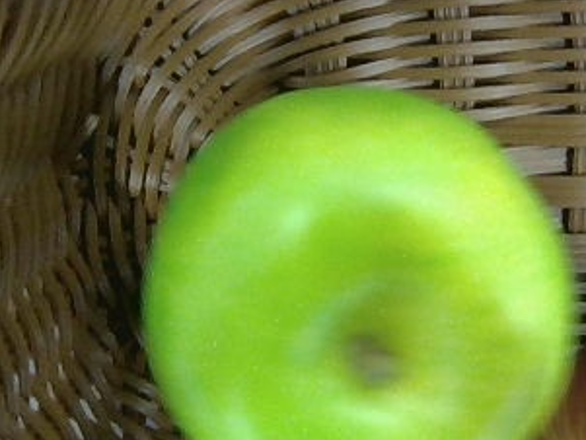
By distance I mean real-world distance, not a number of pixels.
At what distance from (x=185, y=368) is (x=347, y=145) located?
0.054 m

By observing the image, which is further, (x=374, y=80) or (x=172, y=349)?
(x=374, y=80)

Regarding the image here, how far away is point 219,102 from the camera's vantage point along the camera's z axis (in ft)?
0.674

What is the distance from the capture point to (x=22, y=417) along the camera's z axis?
194mm

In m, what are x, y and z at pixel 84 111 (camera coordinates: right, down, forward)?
(-0.047, -0.024, 0.203)

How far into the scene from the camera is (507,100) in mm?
211

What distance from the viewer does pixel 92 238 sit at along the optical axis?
211 millimetres

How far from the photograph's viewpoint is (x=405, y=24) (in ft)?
0.666

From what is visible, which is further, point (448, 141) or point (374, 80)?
point (374, 80)

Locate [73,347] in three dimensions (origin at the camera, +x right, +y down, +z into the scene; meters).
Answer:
(-0.050, 0.029, 0.209)

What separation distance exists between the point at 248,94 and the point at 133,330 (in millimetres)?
63

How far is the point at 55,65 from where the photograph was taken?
185 mm

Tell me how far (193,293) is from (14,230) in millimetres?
45

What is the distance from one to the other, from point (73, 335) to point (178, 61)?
6.6 centimetres

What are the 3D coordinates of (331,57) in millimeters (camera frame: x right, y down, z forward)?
(9, -37, 204)

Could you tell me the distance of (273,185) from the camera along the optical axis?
0.167 metres

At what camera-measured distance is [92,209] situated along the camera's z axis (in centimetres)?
21.0

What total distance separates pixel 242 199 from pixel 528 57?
0.271 ft

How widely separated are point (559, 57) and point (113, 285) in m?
0.118

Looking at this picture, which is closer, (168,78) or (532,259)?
(532,259)

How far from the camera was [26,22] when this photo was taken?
0.162 meters
